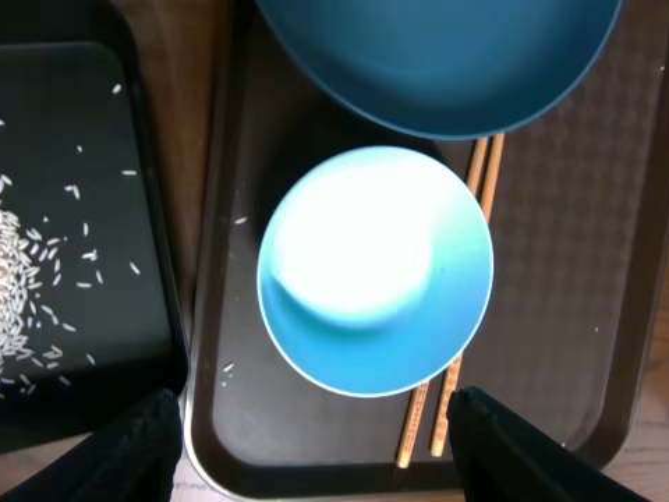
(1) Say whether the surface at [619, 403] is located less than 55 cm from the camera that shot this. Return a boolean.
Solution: true
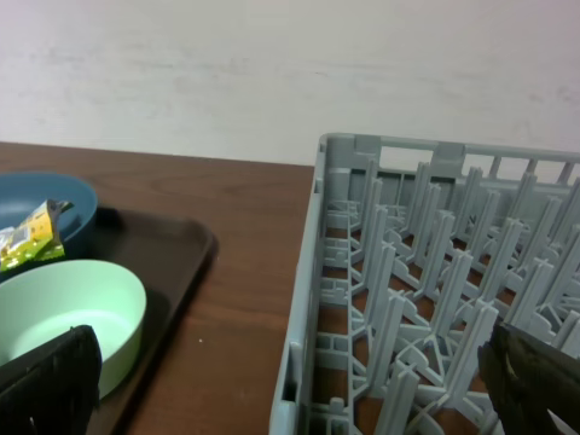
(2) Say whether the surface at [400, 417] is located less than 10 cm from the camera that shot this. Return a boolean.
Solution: false
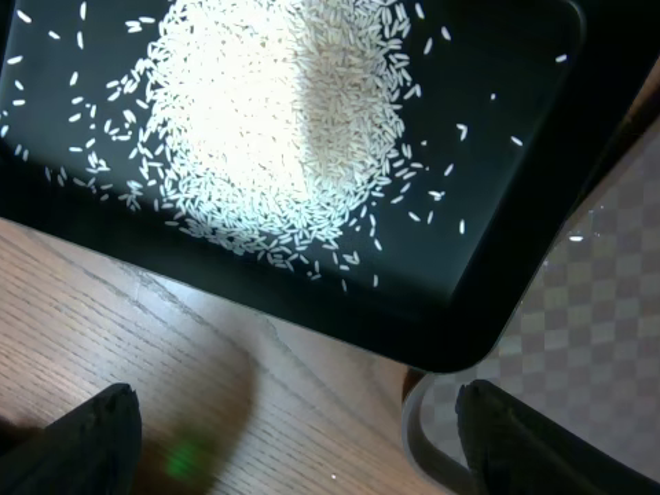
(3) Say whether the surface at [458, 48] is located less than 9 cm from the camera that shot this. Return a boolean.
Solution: false
